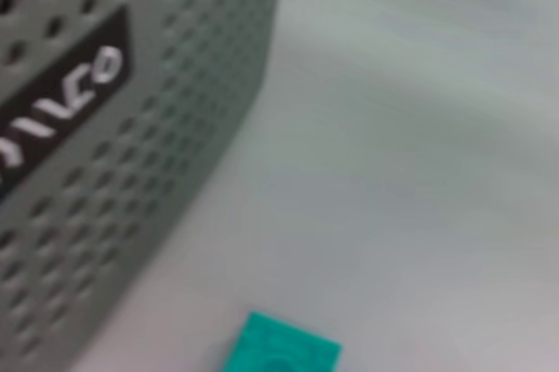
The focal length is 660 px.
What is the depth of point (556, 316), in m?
0.239
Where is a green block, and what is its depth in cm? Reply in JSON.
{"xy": [270, 345], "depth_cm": 20.5}
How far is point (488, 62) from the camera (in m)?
0.359
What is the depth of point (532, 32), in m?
0.391
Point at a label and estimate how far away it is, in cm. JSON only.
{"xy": [63, 96], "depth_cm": 13.3}
